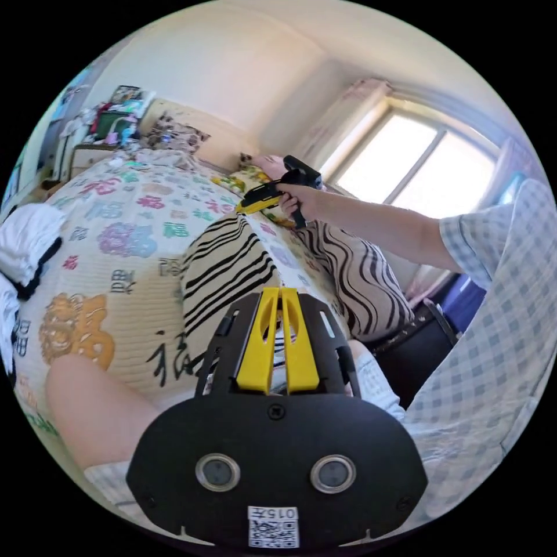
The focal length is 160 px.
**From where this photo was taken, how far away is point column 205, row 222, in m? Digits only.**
0.76

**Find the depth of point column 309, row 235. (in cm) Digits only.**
149

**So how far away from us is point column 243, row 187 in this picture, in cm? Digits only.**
151

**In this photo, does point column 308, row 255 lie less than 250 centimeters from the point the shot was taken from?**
yep

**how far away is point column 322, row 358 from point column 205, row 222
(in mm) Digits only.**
881

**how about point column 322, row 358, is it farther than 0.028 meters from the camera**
yep

